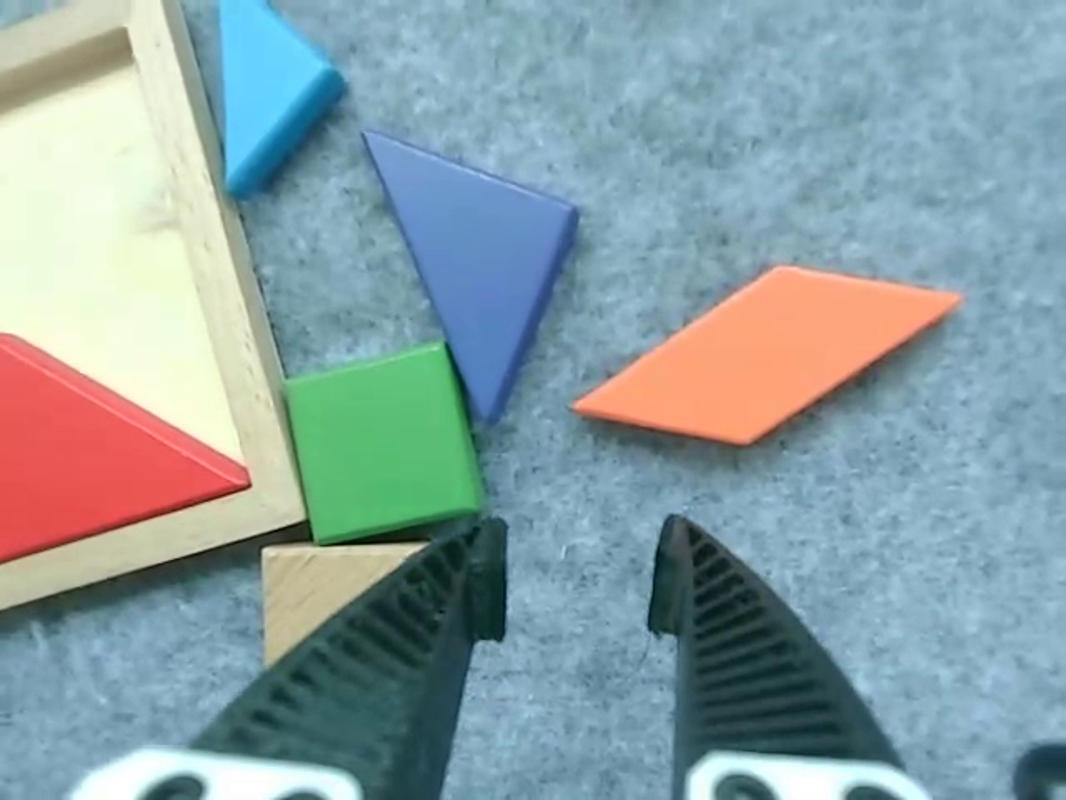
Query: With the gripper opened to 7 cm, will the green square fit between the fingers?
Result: yes
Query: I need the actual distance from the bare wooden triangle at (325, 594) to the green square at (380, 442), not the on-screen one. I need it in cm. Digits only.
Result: 3.4
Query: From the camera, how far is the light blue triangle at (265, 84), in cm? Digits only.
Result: 16.0
